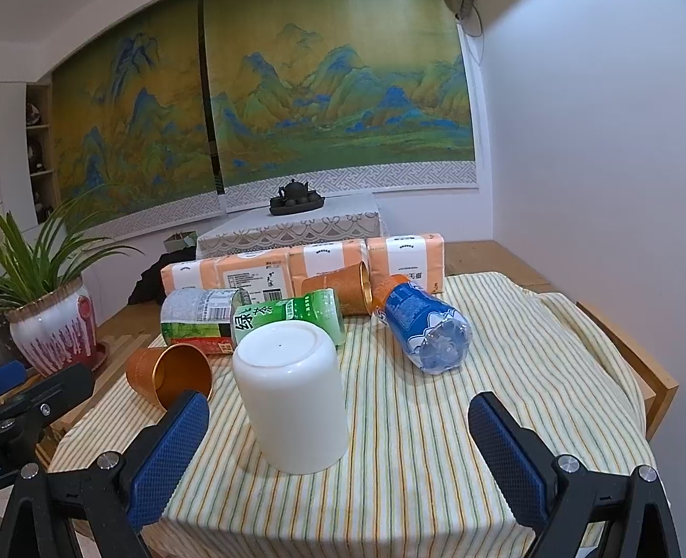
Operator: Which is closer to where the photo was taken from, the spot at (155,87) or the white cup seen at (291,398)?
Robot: The white cup seen at (291,398)
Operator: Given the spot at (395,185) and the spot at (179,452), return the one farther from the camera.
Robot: The spot at (395,185)
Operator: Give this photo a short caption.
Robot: Tabletop clutter before a landscape mural
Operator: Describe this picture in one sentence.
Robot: Two gripper fingers reach over a table with a striped cloth, where an upside-down white container, copper-coloured cups, cans, a bottle and packs of tissues sit in front of a wide landscape painting.
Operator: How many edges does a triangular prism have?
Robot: A triangular prism has nine edges.
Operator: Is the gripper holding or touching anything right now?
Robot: No, its fingers are open and nothing is held between them.
